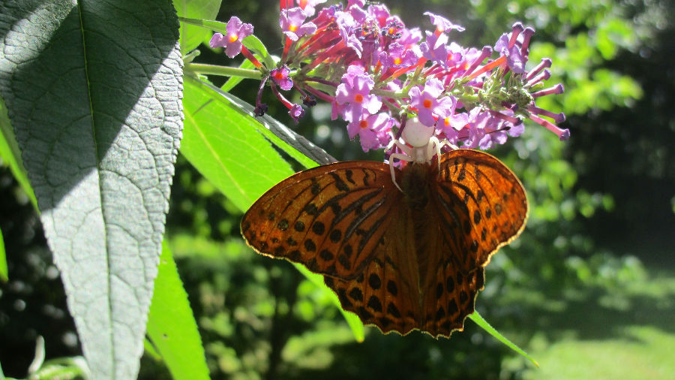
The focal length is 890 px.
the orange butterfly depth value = 18.8 cm
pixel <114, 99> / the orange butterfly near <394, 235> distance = 7.1 cm
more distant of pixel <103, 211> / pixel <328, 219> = Pixel <328, 219>
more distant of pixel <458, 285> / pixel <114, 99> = Pixel <458, 285>
